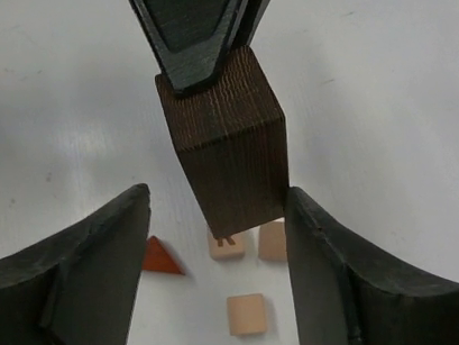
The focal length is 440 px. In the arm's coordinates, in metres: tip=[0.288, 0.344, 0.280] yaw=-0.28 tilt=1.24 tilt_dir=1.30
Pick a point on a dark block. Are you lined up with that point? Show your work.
Dark block: at (228, 135)
Spot straight below the gripper: (215, 196)
Gap right in the picture ≈ 0.006 m
Gap up in the picture ≈ 0.005 m
Picture right, in the arm's axes = (cos(yaw), sin(yaw)) = (cos(-0.28), sin(-0.28)) = (0.961, -0.276)
Picture up, in the arm's axes = (-sin(yaw), cos(yaw)) = (0.276, 0.961)
Move = gap right · picture right + gap up · picture up = 0.006 · (0.961, -0.276) + 0.005 · (0.276, 0.961) = (0.007, 0.003) m
Goal = tip + move = (0.288, 0.344) + (0.007, 0.003) = (0.295, 0.347) m
Length of the move = √(0.007² + 0.003²) = 0.008 m
Lined up (within 0.02 m)? 0.008 < 0.02, so yes
